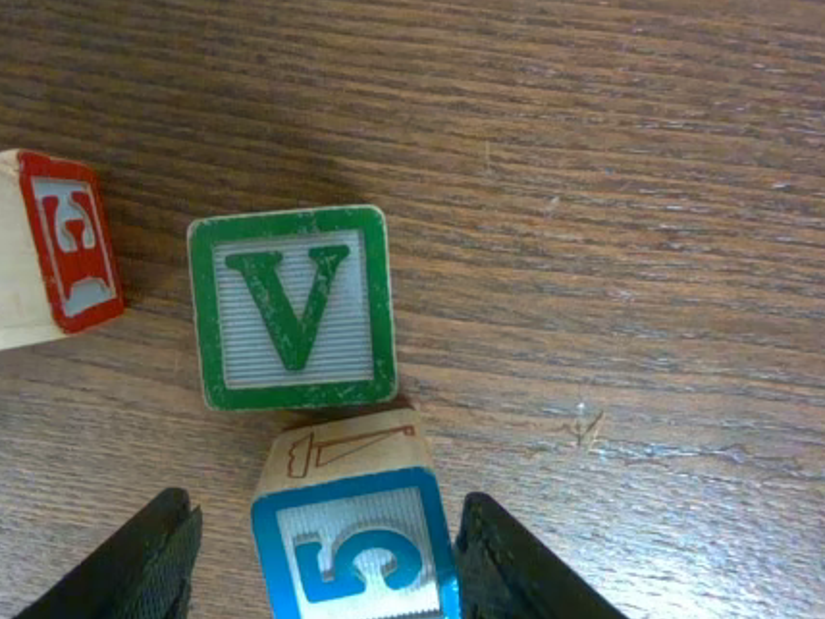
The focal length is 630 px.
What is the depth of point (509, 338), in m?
0.12
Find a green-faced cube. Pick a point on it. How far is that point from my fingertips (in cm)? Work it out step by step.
Where the fingertips would meet: pixel (320, 523), depth: about 9.5 cm
Green-faced cube: pixel (292, 282), depth: about 9.3 cm
Forward = object depth - fingertip depth = 9.3 - 9.5 = -0.2 cm
Right of the fingertips: about -0.4 cm
Down from the fingertips: about -3.6 cm
Total distance = sqrt(forward^2 + right^2 + down^2) = sqrt((-0.2)^2 + (-0.4)^2 + (-3.6)^2) = 3.6 cm
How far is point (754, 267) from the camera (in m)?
0.12
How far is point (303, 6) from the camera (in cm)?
11.9
